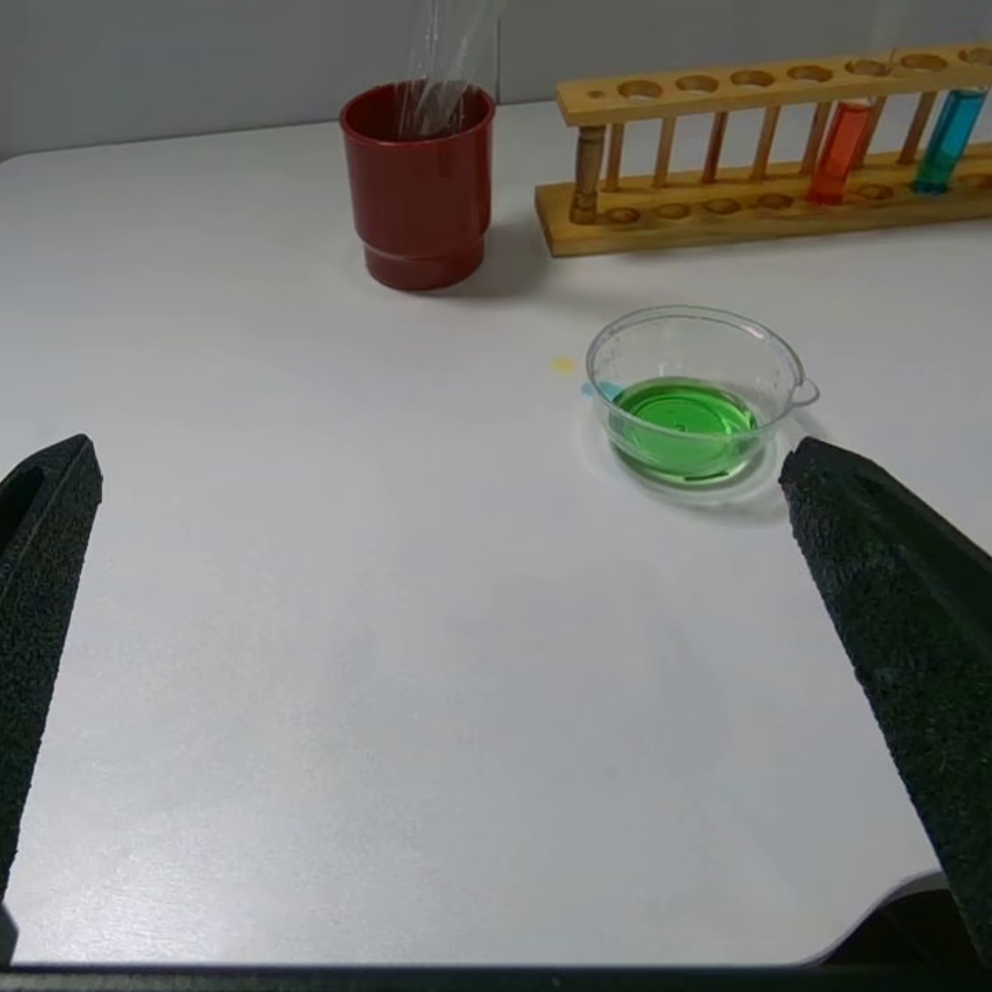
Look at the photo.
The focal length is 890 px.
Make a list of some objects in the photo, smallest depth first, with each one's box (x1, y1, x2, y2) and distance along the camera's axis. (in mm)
glass dish: [586, 306, 818, 489], 412 mm
red cup: [340, 83, 496, 291], 462 mm
red test tube: [806, 102, 871, 204], 472 mm
blue test tube: [912, 90, 985, 194], 476 mm

